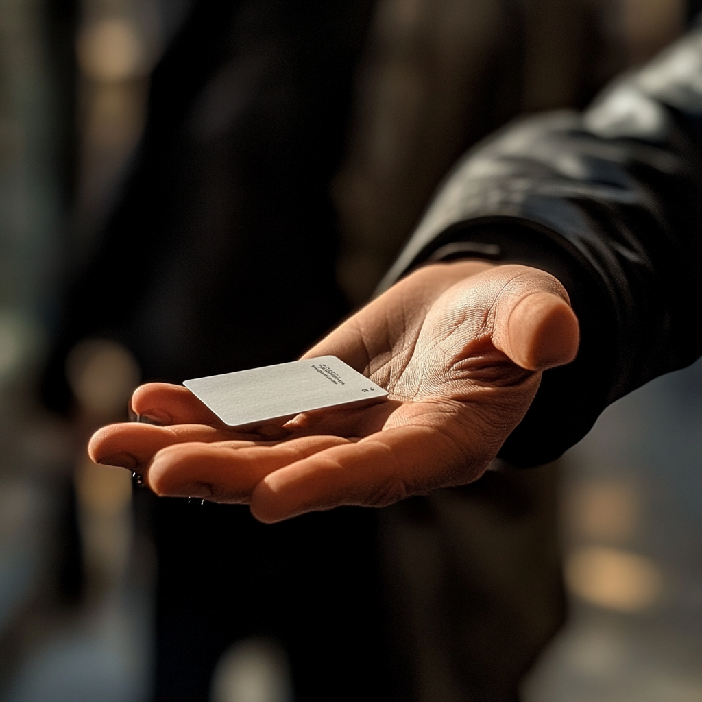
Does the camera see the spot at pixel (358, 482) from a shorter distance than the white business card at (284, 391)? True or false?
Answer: true
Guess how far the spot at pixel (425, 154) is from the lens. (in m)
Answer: ~0.67 m
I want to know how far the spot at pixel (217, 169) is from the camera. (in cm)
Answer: ~65 cm
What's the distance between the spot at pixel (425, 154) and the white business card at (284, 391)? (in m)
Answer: ~0.26 m
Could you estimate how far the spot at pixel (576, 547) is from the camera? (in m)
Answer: ~0.61 m
